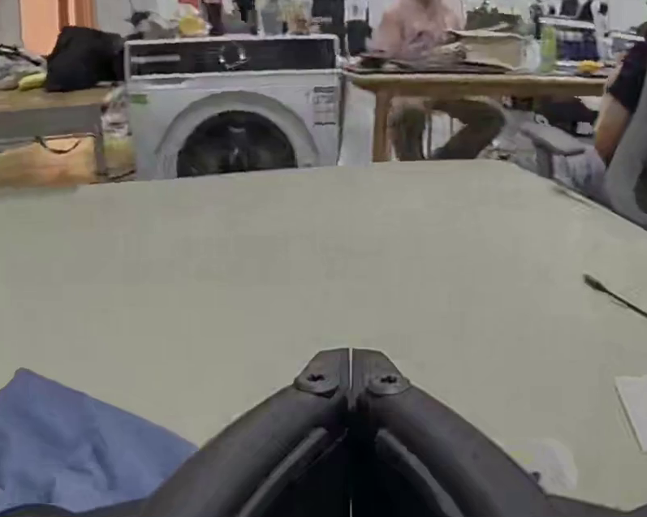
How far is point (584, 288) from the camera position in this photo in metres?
0.51

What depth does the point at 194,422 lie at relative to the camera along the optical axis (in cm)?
35.7

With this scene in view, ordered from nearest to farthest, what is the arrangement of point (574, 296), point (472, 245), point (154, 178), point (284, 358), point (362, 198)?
1. point (284, 358)
2. point (574, 296)
3. point (472, 245)
4. point (362, 198)
5. point (154, 178)

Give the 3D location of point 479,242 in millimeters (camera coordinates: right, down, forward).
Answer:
(223, -18, 642)

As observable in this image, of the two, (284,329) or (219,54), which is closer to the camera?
(284,329)

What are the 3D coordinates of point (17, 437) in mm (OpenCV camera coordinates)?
(-241, 156, 308)

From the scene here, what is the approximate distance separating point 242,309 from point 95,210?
17.23 inches

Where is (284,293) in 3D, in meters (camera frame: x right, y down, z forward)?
(-0.045, 0.041, 0.534)

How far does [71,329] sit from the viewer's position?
1.490 ft

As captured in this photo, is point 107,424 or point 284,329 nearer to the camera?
point 107,424

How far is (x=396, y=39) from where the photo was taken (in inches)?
78.89

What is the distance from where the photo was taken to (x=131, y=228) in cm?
70.1

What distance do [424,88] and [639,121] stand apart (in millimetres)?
596

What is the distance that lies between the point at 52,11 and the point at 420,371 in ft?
23.23

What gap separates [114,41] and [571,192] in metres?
1.16

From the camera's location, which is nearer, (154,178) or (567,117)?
(154,178)

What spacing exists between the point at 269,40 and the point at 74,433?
1.07 metres

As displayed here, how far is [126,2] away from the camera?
4930mm

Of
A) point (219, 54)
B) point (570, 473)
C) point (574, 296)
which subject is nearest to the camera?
point (570, 473)

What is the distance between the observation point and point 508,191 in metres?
0.84

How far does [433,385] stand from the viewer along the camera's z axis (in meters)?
0.39

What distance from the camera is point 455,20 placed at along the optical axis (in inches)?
79.61

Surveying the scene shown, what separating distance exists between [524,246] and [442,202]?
207mm
